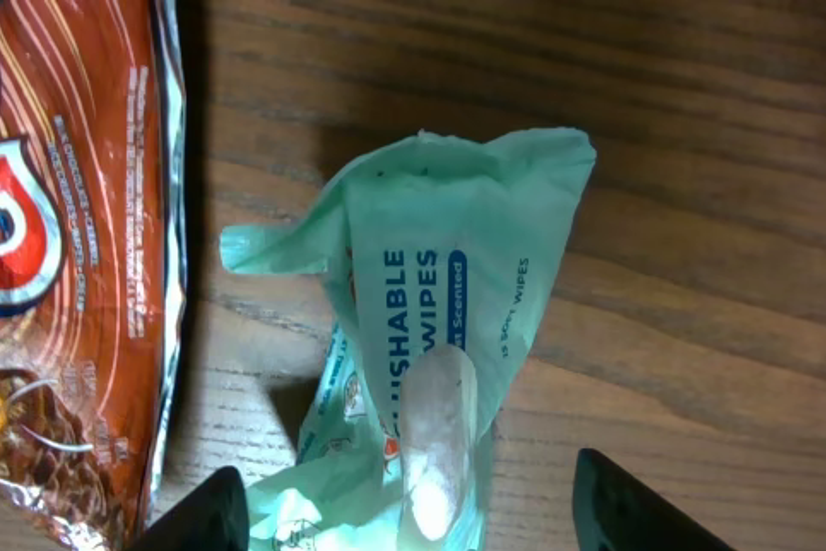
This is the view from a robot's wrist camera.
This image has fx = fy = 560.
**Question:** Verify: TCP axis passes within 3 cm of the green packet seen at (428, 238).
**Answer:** no

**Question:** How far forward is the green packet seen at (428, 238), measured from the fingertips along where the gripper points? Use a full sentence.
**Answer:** Moving straight along its axis, the tool tip reaches the level of the green packet seen at (428, 238) after 2.3 cm.

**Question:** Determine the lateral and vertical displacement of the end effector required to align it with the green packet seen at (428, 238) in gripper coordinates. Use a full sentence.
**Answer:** In the tool frame, pointing the fingers straight at the green packet seen at (428, 238) calls for a shift of 0.6 cm to the right and 4.1 cm up.

